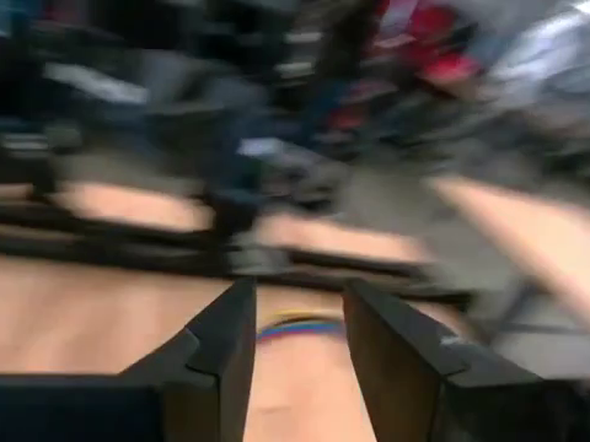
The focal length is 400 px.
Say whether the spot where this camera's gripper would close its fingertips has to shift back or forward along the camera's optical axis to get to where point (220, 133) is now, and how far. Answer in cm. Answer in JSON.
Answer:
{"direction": "forward", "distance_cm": 10.9}

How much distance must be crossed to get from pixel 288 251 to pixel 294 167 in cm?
38.7

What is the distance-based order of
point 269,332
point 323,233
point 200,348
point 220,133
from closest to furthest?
point 200,348
point 220,133
point 269,332
point 323,233

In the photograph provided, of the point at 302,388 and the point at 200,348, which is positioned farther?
the point at 302,388

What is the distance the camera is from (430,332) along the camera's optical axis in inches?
2.95

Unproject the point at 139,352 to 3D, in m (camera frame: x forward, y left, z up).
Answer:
(0.374, 0.152, -0.129)

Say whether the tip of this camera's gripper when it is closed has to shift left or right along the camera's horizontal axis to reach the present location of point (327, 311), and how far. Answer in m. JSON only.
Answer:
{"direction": "right", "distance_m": 0.042}

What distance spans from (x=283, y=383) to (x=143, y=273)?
211mm

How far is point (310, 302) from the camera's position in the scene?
550mm

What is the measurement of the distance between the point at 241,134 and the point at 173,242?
1.015 ft

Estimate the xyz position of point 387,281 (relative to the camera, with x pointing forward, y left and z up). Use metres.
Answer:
(0.645, -0.146, -0.097)

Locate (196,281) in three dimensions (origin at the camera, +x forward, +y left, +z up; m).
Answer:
(0.494, 0.126, -0.077)

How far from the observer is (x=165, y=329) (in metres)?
0.410

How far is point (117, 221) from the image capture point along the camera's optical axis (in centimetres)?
50.6

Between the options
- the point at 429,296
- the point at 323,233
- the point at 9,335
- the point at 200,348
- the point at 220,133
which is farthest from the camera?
the point at 323,233

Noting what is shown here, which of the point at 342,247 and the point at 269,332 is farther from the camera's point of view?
the point at 342,247

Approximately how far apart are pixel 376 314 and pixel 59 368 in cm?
34.9

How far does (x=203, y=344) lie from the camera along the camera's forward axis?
0.066m

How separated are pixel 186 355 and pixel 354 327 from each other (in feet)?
0.151

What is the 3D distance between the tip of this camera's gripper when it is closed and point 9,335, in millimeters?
352

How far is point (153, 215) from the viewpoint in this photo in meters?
0.558

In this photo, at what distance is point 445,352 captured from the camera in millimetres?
67

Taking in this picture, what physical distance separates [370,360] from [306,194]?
6.59 inches

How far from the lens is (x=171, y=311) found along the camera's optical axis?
0.435 meters

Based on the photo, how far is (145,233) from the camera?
49.9 centimetres

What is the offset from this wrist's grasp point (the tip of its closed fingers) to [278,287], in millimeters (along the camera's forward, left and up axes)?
(438, 26, -74)

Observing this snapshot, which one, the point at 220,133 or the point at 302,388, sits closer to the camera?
the point at 220,133
